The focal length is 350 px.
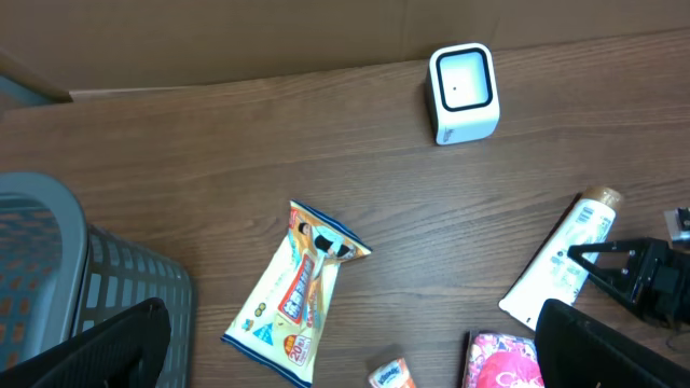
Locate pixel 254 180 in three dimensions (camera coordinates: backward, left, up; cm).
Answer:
(-56.5, 14.8, 2.3)

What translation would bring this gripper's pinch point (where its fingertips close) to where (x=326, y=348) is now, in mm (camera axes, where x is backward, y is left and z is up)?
(-387, 27, -179)

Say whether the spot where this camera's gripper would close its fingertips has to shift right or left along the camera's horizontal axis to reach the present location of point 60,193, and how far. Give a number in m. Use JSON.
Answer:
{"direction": "left", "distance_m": 0.219}

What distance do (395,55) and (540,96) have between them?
0.248 metres

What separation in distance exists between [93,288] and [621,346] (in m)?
0.343

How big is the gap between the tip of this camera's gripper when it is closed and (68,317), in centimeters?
24.4

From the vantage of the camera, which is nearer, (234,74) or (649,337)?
(649,337)

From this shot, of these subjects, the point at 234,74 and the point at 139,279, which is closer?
the point at 139,279

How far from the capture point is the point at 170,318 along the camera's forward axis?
0.418 m

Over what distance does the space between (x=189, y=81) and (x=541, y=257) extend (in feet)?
2.159

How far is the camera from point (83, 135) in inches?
24.45

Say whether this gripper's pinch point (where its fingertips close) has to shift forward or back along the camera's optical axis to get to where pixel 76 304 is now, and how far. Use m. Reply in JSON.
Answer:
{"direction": "forward", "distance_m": 0.153}

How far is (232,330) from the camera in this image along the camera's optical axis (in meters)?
0.483

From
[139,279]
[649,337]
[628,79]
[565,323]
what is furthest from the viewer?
[628,79]

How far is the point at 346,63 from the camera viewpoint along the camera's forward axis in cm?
61.3

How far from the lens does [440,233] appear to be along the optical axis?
0.514 m

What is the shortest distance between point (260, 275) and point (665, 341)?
0.549 meters

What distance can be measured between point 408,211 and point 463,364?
22.0 cm

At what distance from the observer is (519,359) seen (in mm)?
419

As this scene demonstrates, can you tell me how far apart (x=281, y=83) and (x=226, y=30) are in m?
0.121

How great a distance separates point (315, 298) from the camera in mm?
469

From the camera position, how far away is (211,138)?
59.6cm

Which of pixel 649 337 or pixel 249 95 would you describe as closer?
pixel 649 337

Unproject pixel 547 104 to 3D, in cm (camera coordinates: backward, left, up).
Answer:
(-55.9, -32.3, 14.6)

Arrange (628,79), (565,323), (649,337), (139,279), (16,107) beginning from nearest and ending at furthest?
(565,323), (139,279), (649,337), (628,79), (16,107)

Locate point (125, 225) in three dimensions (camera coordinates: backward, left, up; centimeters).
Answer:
(-56.1, 35.7, -5.0)

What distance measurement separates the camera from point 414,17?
52.2 cm
